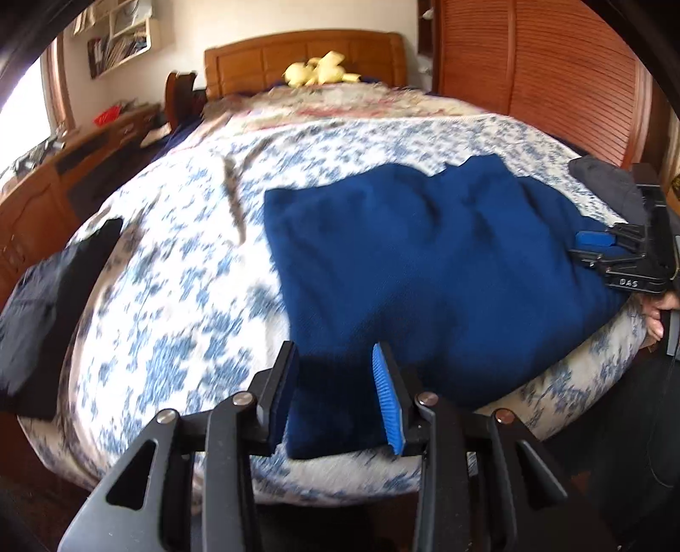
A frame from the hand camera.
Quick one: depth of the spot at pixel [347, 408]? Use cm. Estimated at 11.6cm.
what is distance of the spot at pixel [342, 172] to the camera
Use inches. Estimated at 16.7in.
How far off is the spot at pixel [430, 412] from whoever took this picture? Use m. Looks like 0.069m.
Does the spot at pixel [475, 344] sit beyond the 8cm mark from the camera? yep
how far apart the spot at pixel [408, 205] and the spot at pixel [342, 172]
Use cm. Roughly 19.4cm.
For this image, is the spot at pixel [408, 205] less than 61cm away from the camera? yep
